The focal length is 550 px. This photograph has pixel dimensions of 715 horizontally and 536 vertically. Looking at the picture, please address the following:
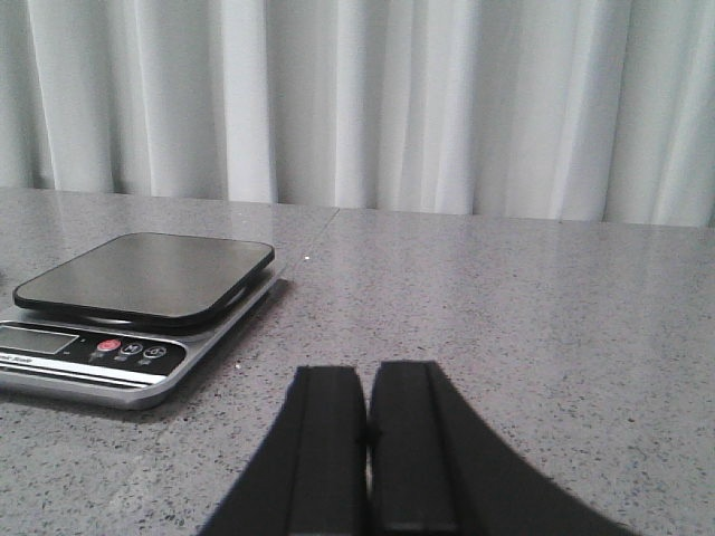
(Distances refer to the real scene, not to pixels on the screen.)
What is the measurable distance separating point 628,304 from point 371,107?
1.285 feet

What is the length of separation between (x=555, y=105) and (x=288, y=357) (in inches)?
19.25

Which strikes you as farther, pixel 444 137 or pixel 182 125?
pixel 182 125

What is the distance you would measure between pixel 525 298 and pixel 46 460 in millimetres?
346

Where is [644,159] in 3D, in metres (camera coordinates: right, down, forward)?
(0.350, -0.116, 0.670)

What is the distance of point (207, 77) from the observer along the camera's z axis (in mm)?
739

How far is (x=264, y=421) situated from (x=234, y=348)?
0.265 feet

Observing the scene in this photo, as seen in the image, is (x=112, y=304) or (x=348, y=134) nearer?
(x=112, y=304)

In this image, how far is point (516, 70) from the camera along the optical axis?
0.664 metres

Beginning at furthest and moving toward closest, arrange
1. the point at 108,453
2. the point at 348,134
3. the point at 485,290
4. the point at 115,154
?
the point at 115,154, the point at 348,134, the point at 485,290, the point at 108,453

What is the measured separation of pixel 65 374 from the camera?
292 millimetres

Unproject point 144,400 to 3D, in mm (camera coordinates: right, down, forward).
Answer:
(-107, 74, 282)

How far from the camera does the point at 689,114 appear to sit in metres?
0.628

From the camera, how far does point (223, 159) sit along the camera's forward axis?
772 millimetres

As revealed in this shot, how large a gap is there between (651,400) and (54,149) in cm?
76.8

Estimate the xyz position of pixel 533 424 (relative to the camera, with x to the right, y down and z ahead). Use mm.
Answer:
(94, 89, 292)

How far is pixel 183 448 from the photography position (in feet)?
0.878

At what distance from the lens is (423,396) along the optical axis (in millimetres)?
96

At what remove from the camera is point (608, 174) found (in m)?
0.680

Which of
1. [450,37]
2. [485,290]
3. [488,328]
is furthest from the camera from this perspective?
[450,37]

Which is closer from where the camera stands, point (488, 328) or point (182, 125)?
point (488, 328)

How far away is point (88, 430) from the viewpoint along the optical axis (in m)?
0.279

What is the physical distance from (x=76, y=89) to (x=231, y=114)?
0.692 ft
